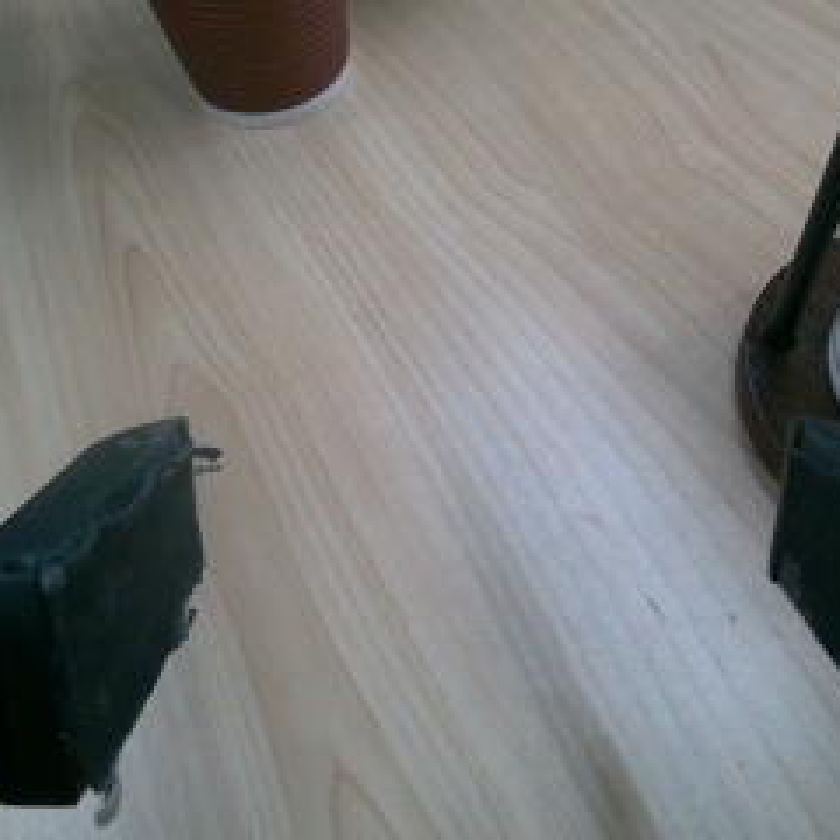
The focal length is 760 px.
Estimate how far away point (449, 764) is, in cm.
16.3
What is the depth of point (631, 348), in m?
0.216
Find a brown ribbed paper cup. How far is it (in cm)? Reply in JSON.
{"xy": [260, 47], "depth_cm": 26.7}
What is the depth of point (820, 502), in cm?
8.8
